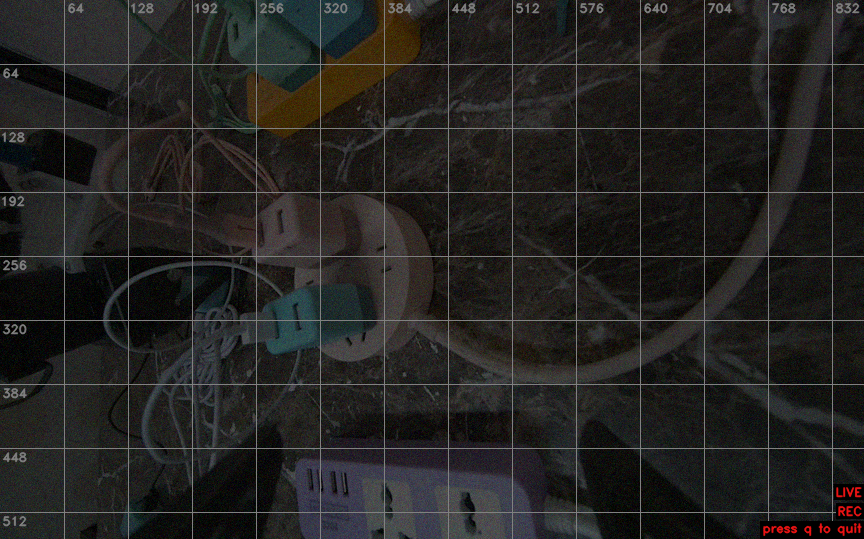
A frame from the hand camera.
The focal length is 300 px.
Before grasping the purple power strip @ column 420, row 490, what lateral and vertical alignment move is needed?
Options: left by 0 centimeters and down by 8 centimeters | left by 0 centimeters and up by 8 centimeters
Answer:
left by 0 centimeters and down by 8 centimeters
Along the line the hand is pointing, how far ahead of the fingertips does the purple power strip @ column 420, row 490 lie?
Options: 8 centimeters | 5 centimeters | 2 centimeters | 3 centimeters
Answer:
3 centimeters
